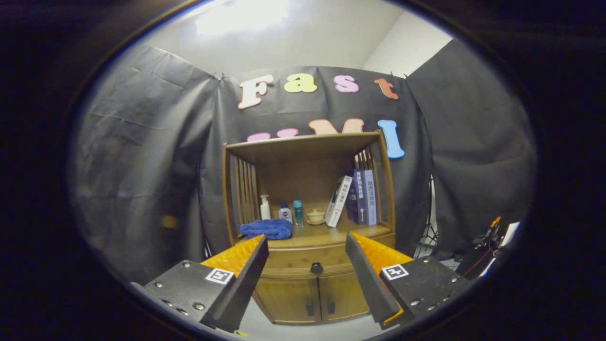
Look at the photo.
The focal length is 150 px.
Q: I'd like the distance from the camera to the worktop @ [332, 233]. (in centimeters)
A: 54.8 centimeters
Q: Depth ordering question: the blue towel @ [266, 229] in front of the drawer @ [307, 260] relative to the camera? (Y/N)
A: N
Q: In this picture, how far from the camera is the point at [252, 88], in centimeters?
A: 101.4 centimeters
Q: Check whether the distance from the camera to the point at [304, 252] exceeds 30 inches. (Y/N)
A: N
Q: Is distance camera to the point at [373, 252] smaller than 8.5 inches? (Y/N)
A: Y
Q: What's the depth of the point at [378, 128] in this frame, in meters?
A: 0.967 meters
